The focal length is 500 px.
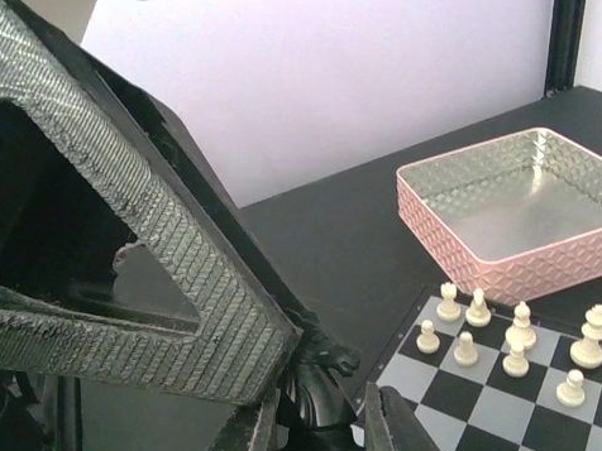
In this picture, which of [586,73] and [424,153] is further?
[586,73]

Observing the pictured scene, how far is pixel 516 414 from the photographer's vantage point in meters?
0.294

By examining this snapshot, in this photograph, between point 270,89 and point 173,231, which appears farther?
point 270,89

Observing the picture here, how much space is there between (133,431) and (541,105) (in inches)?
24.99

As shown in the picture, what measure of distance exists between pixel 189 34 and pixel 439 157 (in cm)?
29.8

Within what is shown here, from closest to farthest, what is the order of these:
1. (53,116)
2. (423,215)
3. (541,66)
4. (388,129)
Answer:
(53,116), (423,215), (388,129), (541,66)

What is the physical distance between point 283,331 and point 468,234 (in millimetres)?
419

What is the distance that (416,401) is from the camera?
1.034 feet

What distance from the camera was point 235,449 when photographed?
0.067m

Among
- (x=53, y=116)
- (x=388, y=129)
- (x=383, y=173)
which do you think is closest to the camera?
(x=53, y=116)

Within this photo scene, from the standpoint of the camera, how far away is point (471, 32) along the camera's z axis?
67.1cm

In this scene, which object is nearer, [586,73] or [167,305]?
[167,305]

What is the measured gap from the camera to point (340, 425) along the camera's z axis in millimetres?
75

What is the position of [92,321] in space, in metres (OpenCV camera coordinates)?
(-0.035, 0.016, 0.082)

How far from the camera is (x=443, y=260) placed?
0.430 m

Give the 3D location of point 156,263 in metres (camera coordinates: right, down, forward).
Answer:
(-0.154, 0.041, 0.527)

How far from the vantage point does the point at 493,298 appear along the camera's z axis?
37.8 cm

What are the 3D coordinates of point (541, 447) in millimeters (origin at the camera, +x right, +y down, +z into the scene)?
(138, 127, 274)

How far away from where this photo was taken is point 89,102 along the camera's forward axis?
8.0 cm

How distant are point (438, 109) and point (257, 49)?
28.3 centimetres

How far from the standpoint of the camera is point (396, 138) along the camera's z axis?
709mm

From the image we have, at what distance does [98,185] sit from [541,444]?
0.292 m

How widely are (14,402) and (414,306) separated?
28.8 cm
